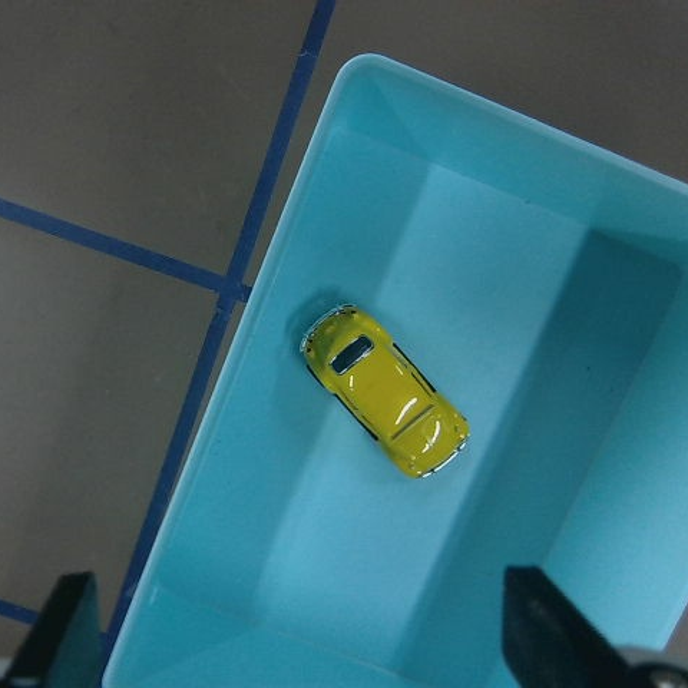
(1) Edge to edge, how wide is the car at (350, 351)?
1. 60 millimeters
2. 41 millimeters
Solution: 2. 41 millimeters
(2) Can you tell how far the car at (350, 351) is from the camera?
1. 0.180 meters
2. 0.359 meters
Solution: 2. 0.359 meters
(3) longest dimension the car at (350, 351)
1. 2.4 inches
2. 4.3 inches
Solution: 2. 4.3 inches
